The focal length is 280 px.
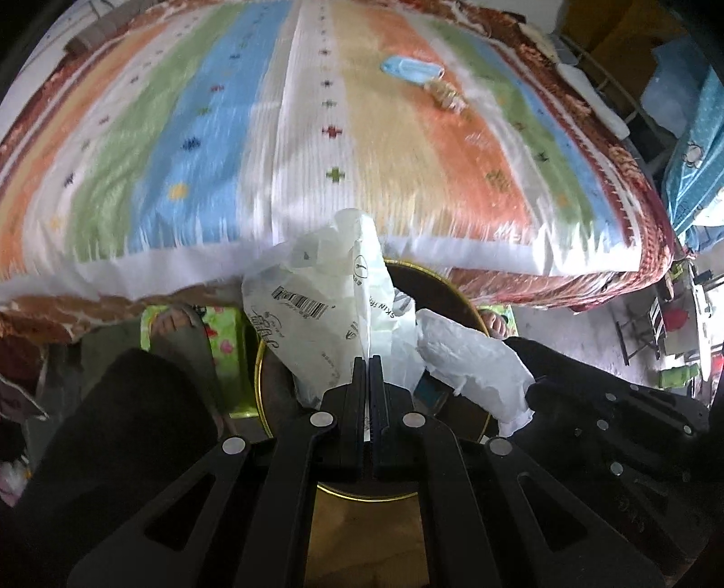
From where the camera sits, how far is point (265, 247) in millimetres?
226

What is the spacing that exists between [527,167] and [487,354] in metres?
0.326

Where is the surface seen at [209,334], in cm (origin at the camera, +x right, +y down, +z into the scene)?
(-29.0, 6.6, 45.2)

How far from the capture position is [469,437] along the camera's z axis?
261 mm

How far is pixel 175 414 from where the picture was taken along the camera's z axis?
0.805 feet

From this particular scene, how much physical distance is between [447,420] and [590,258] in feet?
1.120

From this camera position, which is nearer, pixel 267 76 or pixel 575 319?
pixel 267 76

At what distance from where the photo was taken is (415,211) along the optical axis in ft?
0.813

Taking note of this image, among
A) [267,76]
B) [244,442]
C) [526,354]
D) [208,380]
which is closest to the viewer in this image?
[244,442]

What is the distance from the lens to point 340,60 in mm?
303

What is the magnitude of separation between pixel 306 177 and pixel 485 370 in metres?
0.202

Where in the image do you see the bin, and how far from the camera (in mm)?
[260, 362], 227 mm

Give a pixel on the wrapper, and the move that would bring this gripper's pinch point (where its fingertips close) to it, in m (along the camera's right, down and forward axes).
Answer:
(312,312), offset (-0.028, -0.028, 0.013)

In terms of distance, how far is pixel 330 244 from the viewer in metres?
0.155

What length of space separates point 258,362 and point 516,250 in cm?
30.4

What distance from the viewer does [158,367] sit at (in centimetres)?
28.2

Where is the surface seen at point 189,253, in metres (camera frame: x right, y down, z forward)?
(-0.154, -0.040, 0.206)

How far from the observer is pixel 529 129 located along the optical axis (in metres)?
0.367

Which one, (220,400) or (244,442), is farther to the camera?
(220,400)
